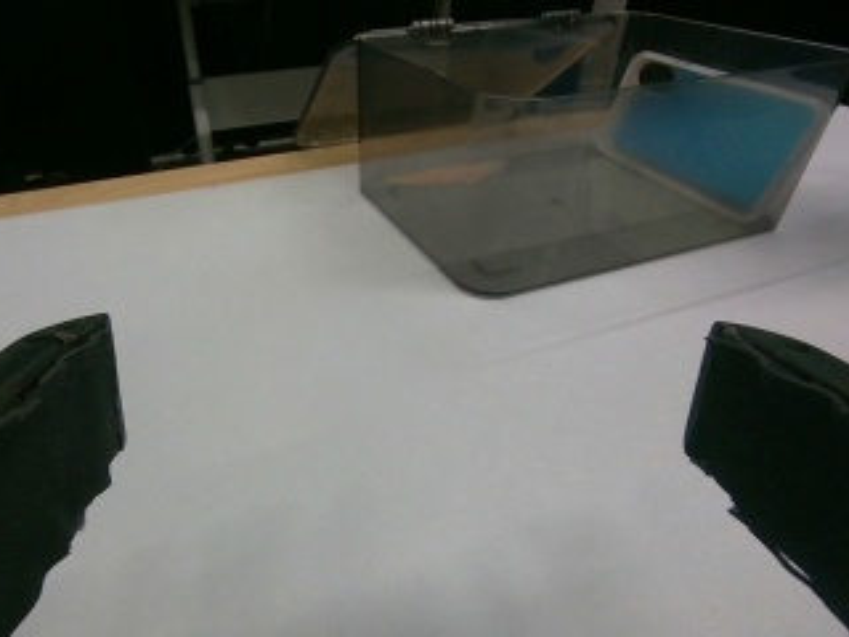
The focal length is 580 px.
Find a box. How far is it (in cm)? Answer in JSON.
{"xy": [585, 160], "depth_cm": 26.2}
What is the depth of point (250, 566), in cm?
17.8
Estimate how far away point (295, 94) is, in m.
1.773
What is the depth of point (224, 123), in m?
1.743
